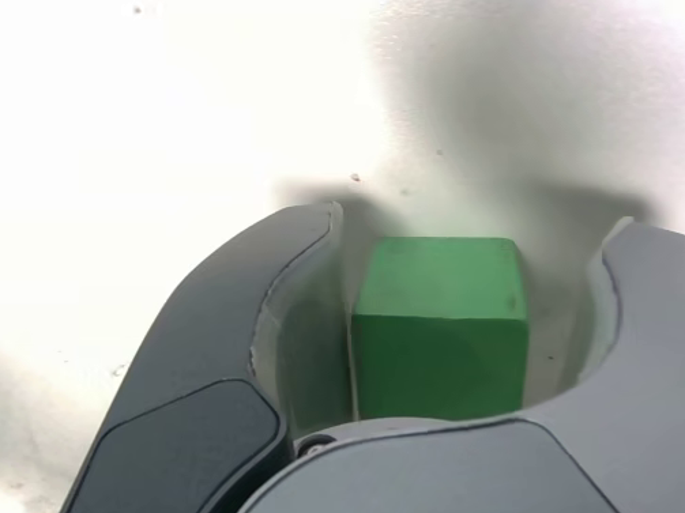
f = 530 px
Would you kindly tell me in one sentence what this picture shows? The picture shows a close-up view of a green cube between the grey fingers of a gripper, above a whitish surface.
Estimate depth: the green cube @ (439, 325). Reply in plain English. It's about 12.0 cm away.
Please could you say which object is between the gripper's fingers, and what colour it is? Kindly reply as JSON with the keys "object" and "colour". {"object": "cube", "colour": "green"}
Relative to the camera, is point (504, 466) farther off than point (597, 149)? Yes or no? No.
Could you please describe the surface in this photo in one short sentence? It is a pale, whitish surface with a few small dark specks and some soft shadows.
